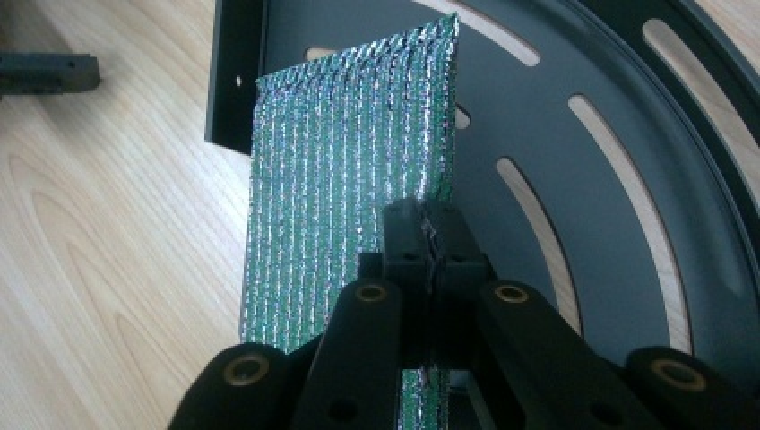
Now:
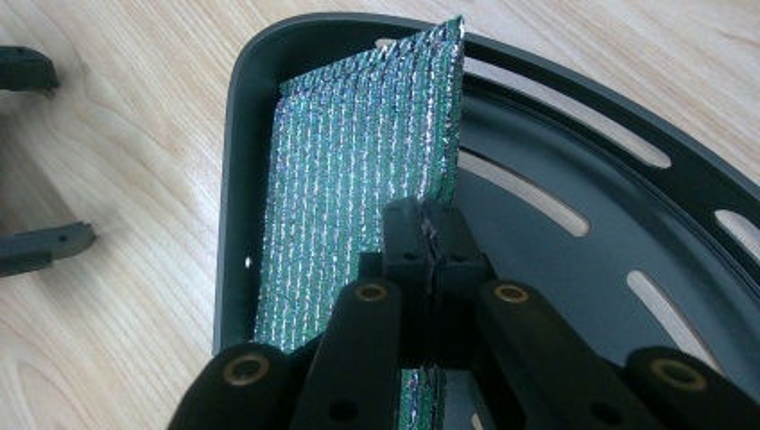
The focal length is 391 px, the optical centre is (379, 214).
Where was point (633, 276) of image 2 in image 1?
[574, 100]
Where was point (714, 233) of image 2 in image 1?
[644, 56]
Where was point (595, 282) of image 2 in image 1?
[542, 105]
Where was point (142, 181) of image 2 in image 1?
[144, 29]
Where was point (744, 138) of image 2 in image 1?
out of view
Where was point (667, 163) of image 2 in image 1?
out of view
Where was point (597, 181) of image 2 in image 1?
[550, 18]
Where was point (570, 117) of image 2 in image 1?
out of view
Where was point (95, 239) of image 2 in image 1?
[100, 81]
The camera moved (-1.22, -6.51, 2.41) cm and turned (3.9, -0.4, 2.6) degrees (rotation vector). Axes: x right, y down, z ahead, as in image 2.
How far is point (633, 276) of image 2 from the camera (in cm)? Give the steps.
Match in image 1: (574, 100)
Lens distortion: small
Corrected for the turn = (574, 100) rotated by (-3.9, 0.4, -2.6) degrees = (569, 119)
Shift in y = 119 - 276 = -157 px
Pixels from centre = 119 - 214 = -95 px
Depth = (focal length × move down - pixels from centre × move ahead) / shift = (391 × (-6.51) - (-95) × 2.41) / (-157) = (-2545.41 - (-228.95)) / (-157) = -2316.46 / (-157) = 14.8 cm
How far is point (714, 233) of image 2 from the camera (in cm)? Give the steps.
Match in image 1: (644, 56)
Lens distortion: small
Corrected for the turn = (644, 56) rotated by (-3.9, 0.4, -2.6) degrees = (634, 74)
Shift in y = 74 - 233 = -159 px
Pixels from centre = 74 - 214 = -140 px
Depth = (focal length × move down - pixels from centre × move ahead) / shift = (391 × (-6.51) - (-140) × 2.41) / (-159) = (-2545.41 - (-337.4)) / (-159) = -2208.01 / (-159) = 13.9 cm
